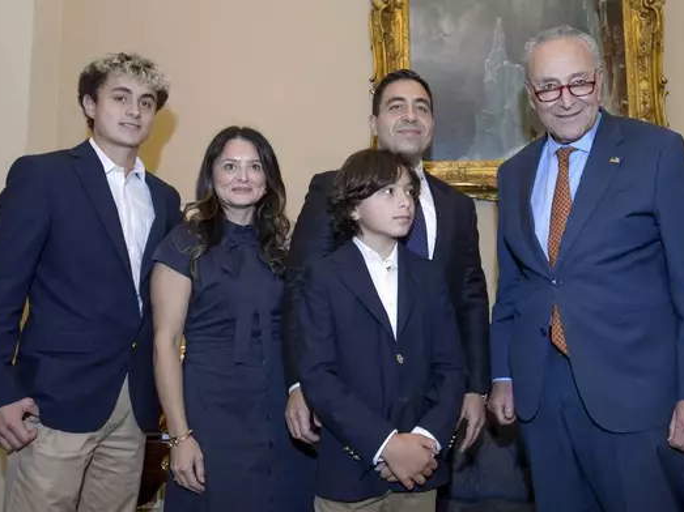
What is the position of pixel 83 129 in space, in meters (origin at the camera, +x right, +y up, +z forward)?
(-1.17, 0.57, 3.12)

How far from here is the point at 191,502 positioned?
1.87 metres

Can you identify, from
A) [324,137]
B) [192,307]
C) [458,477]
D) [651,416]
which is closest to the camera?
[651,416]

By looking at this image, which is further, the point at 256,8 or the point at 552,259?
the point at 256,8

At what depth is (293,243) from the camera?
2.04 m

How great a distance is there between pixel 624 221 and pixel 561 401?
489 mm

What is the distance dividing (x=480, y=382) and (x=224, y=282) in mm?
788

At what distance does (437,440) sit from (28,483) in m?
1.10

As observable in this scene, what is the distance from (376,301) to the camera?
1.75 meters

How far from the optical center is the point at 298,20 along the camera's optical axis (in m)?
3.20

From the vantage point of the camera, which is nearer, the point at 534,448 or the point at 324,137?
the point at 534,448

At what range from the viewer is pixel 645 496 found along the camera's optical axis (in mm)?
1600

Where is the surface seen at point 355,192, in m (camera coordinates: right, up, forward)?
(0.04, 0.17, 1.82)

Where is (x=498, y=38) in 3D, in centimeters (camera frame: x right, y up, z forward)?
(71, 98, 306)

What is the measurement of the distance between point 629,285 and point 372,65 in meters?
1.87

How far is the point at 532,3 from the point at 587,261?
1.82 m

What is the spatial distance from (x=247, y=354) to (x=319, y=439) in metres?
0.31

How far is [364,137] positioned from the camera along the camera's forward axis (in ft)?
10.4

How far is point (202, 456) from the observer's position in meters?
1.84

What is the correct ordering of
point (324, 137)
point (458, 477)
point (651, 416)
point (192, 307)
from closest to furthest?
point (651, 416) < point (192, 307) < point (458, 477) < point (324, 137)

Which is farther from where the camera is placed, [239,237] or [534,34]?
[534,34]

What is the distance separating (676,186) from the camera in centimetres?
163

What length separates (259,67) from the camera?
10.4ft
